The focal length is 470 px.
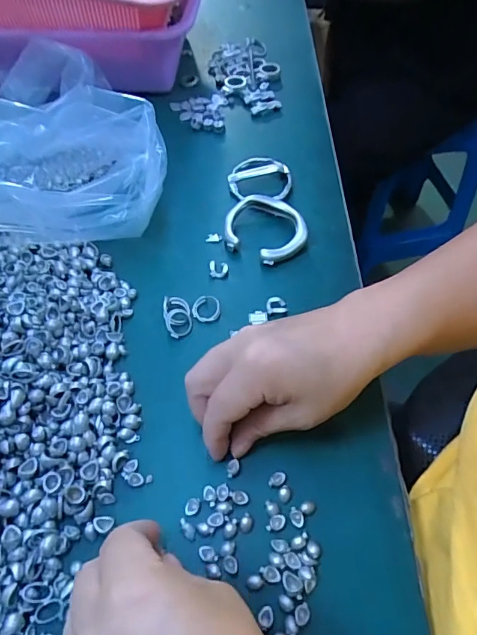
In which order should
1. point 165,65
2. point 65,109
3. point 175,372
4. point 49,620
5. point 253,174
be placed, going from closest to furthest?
point 49,620
point 175,372
point 65,109
point 253,174
point 165,65

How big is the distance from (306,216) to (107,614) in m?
0.330

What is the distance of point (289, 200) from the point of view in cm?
42.6

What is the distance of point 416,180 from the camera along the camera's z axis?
4.279ft

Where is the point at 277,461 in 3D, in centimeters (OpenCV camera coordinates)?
(2.4, 9.1, 29.3)

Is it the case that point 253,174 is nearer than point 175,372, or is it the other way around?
point 175,372

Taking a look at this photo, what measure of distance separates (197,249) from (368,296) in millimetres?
168

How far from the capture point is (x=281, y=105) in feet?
1.671

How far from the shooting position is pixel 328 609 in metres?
0.246

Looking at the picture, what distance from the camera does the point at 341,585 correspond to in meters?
0.252

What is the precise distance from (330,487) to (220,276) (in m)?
0.183

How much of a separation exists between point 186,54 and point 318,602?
600mm

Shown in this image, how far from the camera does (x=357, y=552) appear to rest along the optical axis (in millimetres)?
262

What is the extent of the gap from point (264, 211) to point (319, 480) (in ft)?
0.779

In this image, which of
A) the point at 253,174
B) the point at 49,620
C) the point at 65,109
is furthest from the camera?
the point at 253,174

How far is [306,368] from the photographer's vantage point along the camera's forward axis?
25.0 centimetres

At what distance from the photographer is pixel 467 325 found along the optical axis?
11.30 inches

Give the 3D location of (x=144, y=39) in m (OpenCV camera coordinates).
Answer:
(-0.091, -0.269, 0.450)

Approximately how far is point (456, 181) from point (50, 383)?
1.025 meters

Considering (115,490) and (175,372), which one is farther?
(175,372)

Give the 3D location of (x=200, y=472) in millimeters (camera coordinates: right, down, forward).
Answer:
(-24, 96, 289)

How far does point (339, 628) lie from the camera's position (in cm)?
24.0

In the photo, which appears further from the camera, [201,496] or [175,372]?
[175,372]
